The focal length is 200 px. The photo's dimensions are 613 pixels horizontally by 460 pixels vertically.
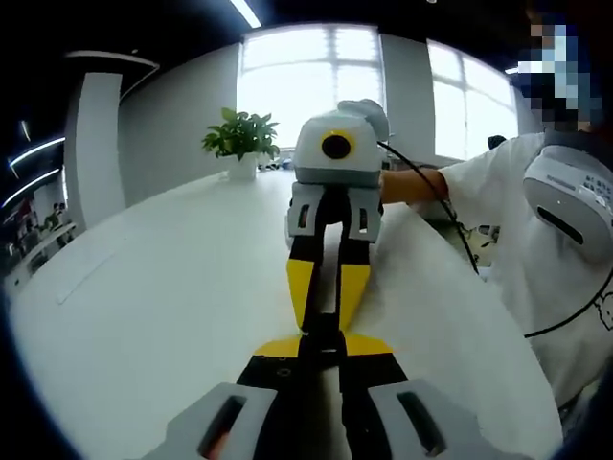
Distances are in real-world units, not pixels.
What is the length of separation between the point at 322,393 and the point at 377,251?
0.565 feet

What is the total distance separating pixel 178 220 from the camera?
0.367 meters

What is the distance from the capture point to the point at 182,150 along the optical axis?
2009 millimetres

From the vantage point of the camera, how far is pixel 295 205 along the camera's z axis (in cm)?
18.3

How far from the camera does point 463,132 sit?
1.867 meters

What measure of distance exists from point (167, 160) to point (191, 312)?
9.540ft

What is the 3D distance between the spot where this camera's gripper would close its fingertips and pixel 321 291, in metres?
0.045

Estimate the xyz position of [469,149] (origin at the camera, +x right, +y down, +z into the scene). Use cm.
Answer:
(209.2, -124.8, 195.4)

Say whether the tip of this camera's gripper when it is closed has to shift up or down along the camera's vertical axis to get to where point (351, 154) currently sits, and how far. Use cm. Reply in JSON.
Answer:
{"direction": "up", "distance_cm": 12.2}

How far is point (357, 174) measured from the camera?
0.171 meters

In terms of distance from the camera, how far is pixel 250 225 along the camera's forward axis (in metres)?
0.315

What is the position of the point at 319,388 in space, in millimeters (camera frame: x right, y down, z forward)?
(2, 80, 89)

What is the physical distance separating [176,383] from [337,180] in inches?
8.11

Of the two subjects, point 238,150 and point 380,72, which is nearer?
point 238,150

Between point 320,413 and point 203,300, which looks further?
point 203,300

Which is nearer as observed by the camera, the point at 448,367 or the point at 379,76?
the point at 448,367

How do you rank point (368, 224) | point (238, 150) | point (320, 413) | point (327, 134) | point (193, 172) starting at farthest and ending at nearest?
point (193, 172) → point (238, 150) → point (368, 224) → point (327, 134) → point (320, 413)

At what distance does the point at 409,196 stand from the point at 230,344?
0.306 metres

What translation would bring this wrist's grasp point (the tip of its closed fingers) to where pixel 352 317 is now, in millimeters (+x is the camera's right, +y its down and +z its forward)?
(30, 5, 15)

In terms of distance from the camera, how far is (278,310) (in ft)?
0.485

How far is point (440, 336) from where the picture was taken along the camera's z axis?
0.112m

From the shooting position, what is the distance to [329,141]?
0.148 m

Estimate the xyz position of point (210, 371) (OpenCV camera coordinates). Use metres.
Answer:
(-0.065, 0.080, 0.094)

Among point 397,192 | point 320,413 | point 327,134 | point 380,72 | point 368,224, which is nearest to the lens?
point 320,413

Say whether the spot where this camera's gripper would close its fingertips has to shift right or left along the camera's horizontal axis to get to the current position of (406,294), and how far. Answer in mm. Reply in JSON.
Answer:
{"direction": "right", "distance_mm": 80}

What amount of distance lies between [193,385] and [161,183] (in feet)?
10.016

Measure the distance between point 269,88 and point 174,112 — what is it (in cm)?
131.8
